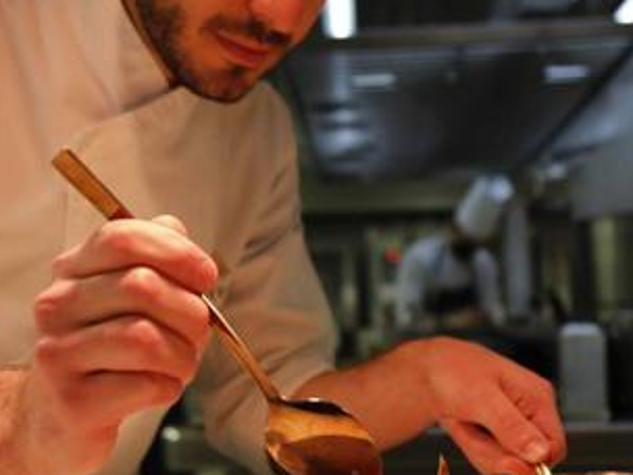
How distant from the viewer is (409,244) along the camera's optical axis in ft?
28.1

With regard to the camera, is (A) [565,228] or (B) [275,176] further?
(A) [565,228]

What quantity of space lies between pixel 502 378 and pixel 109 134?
535mm

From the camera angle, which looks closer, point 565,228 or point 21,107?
point 21,107

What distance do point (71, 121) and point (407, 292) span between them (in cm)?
498

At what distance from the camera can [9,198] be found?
51.8 inches

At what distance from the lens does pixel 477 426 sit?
1254 mm

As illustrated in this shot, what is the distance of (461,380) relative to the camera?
126 cm

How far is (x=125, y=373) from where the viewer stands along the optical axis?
2.47ft

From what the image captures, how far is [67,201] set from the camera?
1327mm

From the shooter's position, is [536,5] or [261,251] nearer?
[261,251]

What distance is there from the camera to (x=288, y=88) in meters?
3.90

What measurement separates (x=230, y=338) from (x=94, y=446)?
0.13m

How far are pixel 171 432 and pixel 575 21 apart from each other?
1.41 meters

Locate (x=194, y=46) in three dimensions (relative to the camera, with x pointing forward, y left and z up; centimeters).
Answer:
(128, 14, 21)

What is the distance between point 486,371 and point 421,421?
0.54ft

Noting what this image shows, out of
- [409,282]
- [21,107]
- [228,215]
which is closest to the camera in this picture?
[21,107]

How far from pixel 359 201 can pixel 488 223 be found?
2822mm

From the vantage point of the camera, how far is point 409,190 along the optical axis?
810 centimetres

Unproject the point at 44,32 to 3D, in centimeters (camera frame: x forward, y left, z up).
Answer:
(138, 33, 25)

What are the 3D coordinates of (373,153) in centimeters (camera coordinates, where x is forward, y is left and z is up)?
(634, -31, 46)

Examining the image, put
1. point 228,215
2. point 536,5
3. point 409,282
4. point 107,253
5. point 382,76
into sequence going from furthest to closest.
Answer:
point 409,282
point 382,76
point 536,5
point 228,215
point 107,253

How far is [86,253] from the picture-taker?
73cm
